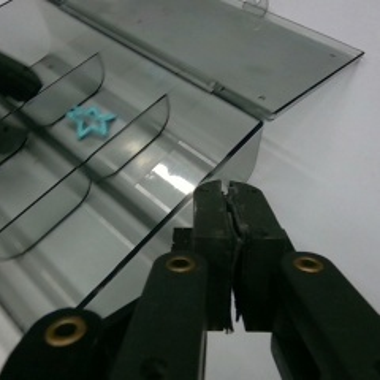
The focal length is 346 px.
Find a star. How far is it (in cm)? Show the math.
Pixel: (91, 121)
Opposite edges: (75, 123), (115, 119)
Size in the image = sqrt((115 - 75)^2 + (123 - 119)^2) = 40 px
Actual size: about 2.4 cm
Distance = focal length * actual size / size in the image = 346 * 2.4 / 40 = 20.8 cm
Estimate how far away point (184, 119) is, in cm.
21.2
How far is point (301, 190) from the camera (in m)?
0.18
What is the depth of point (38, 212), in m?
0.17
